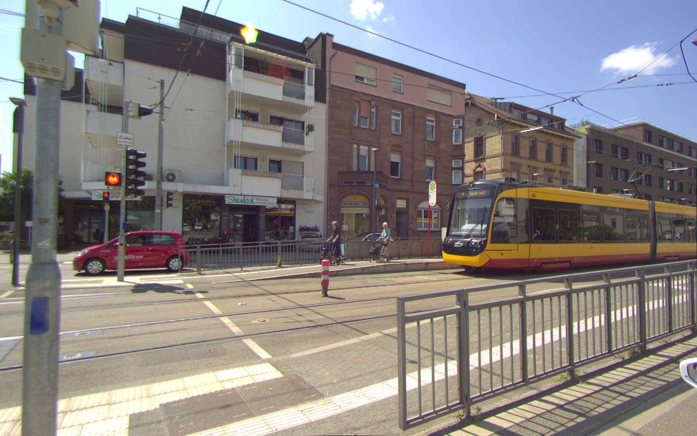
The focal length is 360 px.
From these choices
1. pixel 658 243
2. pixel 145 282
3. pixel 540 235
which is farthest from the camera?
pixel 658 243

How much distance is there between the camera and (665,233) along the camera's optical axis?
65.7ft

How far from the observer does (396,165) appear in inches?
1155

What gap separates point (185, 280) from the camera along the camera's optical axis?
384 inches

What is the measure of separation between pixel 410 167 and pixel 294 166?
33.8 ft

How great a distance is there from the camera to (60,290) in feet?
26.6

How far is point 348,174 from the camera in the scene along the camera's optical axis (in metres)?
25.9

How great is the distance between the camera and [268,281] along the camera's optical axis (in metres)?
9.96

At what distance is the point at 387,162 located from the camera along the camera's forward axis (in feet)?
93.2

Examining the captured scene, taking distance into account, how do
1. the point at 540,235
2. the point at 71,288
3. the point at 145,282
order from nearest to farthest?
the point at 71,288 < the point at 145,282 < the point at 540,235

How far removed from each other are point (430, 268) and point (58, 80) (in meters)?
13.0

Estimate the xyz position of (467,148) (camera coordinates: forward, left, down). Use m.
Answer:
(39.51, -12.86, -7.69)

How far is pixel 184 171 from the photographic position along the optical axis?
20669 mm

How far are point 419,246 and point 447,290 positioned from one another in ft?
27.2

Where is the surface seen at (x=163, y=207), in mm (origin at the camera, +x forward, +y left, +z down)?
(20112, 10528, -716)

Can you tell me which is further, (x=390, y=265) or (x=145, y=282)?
(x=390, y=265)

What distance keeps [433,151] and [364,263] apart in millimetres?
20633

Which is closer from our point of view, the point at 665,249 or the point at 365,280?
the point at 365,280

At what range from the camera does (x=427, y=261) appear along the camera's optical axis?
14440 millimetres

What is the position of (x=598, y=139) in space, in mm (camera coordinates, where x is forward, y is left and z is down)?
(46283, -31983, -10118)

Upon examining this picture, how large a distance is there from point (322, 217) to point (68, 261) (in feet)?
47.4

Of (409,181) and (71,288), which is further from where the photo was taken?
(409,181)

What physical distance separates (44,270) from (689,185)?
3481 inches
